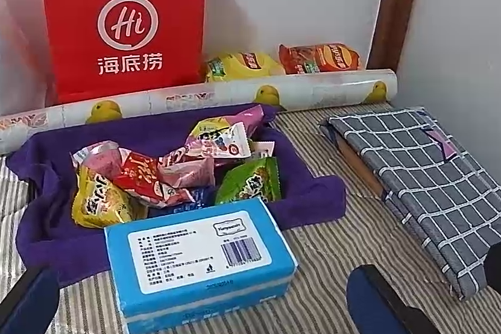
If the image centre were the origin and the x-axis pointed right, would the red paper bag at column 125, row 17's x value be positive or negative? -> Negative
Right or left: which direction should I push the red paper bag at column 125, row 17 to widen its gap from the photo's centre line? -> Left
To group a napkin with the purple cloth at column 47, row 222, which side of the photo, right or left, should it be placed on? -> Left
